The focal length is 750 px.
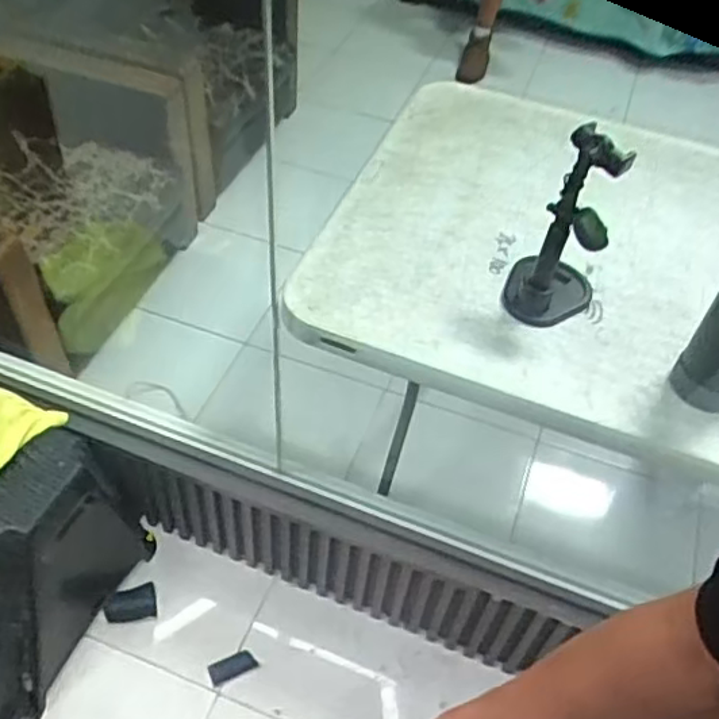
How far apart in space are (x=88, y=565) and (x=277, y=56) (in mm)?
1379

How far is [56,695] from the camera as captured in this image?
4.429 feet

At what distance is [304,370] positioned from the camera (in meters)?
1.86

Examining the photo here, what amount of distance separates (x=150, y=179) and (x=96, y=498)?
803mm

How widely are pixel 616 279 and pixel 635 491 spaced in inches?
28.92

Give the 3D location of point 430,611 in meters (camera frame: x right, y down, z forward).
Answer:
(0.130, 0.461, 1.377)

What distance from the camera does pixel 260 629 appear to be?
1456 millimetres

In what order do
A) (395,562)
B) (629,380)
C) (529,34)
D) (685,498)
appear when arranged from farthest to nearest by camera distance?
(529,34) → (685,498) → (395,562) → (629,380)

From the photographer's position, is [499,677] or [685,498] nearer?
[499,677]

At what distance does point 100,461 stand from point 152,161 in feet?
2.73

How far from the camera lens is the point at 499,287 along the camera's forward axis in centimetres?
110.6

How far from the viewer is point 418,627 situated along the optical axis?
1445mm

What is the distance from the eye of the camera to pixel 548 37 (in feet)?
8.48

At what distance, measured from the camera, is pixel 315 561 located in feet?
4.73

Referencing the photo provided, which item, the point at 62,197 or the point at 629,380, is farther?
the point at 62,197

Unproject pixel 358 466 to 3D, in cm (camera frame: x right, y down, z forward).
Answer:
(-0.1, 22.9, 160.6)

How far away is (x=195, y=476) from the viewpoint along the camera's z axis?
1.35m

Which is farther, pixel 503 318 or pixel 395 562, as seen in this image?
pixel 395 562

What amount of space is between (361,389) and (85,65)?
103.6cm

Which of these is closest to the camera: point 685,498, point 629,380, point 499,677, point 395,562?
point 629,380

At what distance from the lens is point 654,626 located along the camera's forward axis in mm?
502

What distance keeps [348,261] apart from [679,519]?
0.96 metres

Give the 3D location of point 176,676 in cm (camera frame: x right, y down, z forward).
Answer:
(-33.8, 58.5, 138.8)
